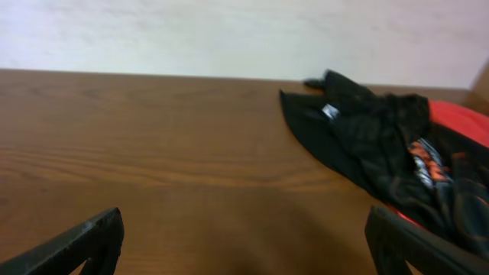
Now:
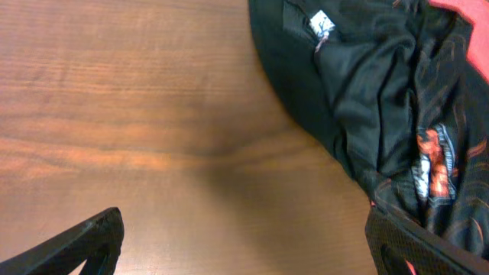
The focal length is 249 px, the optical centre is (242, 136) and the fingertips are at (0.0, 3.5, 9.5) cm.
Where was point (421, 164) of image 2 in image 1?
[417, 163]
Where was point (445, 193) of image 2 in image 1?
[443, 179]
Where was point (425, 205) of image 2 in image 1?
[434, 192]
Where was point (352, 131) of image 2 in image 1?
[365, 158]
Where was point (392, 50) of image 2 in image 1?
[378, 114]
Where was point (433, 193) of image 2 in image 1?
[435, 180]
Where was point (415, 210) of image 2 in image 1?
[427, 199]
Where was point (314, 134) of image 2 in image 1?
[338, 169]
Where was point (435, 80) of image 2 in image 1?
[411, 122]
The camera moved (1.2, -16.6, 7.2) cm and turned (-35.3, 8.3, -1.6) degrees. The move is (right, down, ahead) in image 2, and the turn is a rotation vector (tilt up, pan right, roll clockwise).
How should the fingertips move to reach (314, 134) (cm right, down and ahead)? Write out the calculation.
Match in image 1: (338, 169)
Lens distortion: small
With the camera's turn undone = (338, 169) rotated by (35.3, -8.3, 1.6) degrees = (307, 10)
Parallax in y = 10 − 134 = -124 px
Pixels from centre = 10 − 136 = -126 px
Depth = (focal length × move down − pixels from centre × move ahead) / parallax = (249 × (-16.6) − (-126) × 7.2) / (-124) = (-4133.4 − (-907.2)) / (-124) = -3226.2 / (-124) = 26.0 cm
Right of the camera = (x − centre x) × depth / focal length = (314 − 242) × 26.0 / 249 = 7.5 cm
Down from the camera = (y − centre y) × depth / focal length = (134 − 136) × 26.0 / 249 = -0.2 cm
Offset = (right, down, depth) − fingertips = (7.5, -0.2, 26.0) − (0.0, 3.5, 9.5) = (7.5, -3.7, 16.5) cm
Between the fingers? no
